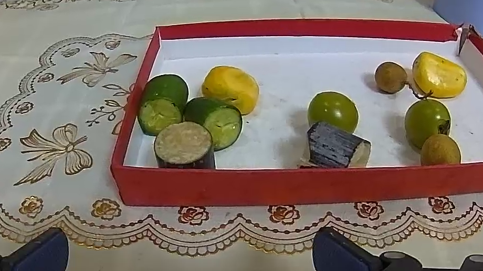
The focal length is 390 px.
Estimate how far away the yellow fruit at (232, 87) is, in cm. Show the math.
True size ≈ 4.2 cm
Edges: (206, 75), (258, 100)
Apparent size = √((258 - 206)² + (100 - 75)²) = 58 px
Distance = focal length × true size / apparent size = 390 × 4.2 / 58 = 28.2 cm
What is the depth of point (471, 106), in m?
0.28
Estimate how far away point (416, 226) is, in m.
0.20
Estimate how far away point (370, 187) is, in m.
0.21
